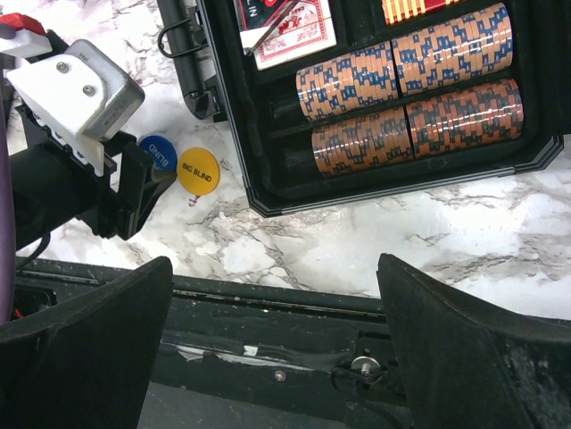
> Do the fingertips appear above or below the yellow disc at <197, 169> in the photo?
below
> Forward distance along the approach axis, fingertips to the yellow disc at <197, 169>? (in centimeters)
17.9
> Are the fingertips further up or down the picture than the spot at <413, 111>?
down
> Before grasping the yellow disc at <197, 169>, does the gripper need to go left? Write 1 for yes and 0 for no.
1
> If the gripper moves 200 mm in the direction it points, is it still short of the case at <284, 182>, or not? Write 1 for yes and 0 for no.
0
